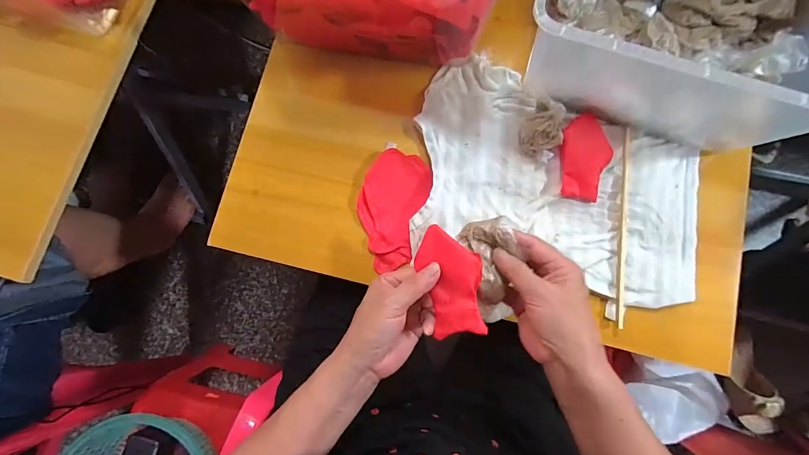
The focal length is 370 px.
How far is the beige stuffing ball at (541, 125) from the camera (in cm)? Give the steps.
Opposite edges: (557, 101), (530, 157)
Real size ~ 7.1 cm
Size in pixels = sqrt((557 - 530)**2 + (157 - 101)**2) = 62 px
Depth = focal length * real size / size in pixels = 370 * 7.1 / 62 = 42.4 cm
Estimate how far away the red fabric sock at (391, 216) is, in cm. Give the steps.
Opposite edges: (410, 154), (377, 273)
Real size ~ 14.4 cm
Size in pixels = sqrt((410 - 377)**2 + (273 - 154)**2) = 123 px
Depth = focal length * real size / size in pixels = 370 * 14.4 / 123 = 43.3 cm
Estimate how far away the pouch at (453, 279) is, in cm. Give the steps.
Opposite edges: (431, 224), (445, 338)
Real size ~ 10.5 cm
Size in pixels = sqrt((445 - 431)**2 + (338 - 224)**2) = 115 px
Depth = focal length * real size / size in pixels = 370 * 10.5 / 115 = 33.8 cm
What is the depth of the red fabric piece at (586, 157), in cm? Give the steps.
Opposite edges: (594, 116), (575, 199)
Real size ~ 9.9 cm
Size in pixels = sqrt((594 - 575)**2 + (199 - 116)**2) = 85 px
Depth = focal length * real size / size in pixels = 370 * 9.9 / 85 = 43.1 cm
